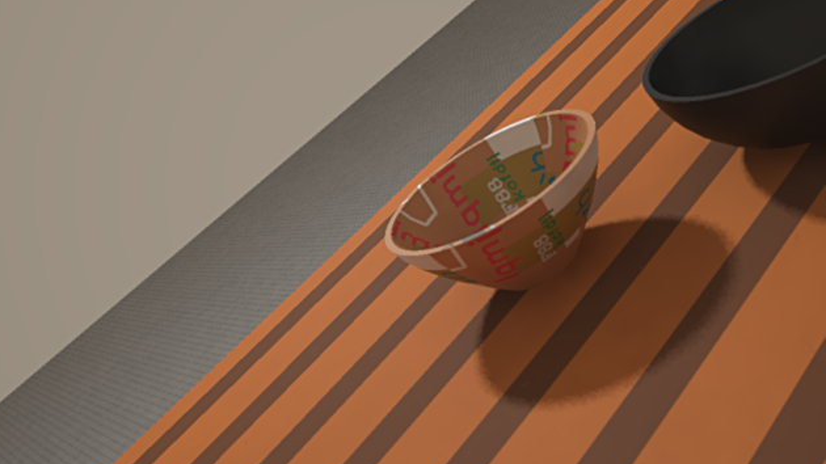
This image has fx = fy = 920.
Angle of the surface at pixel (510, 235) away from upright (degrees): 23°
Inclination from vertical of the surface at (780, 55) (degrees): 43°
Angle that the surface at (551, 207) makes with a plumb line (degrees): 24°
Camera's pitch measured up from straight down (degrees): 70°
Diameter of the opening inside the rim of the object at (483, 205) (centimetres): 9.8 cm
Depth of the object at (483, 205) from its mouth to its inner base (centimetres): 4.0 cm
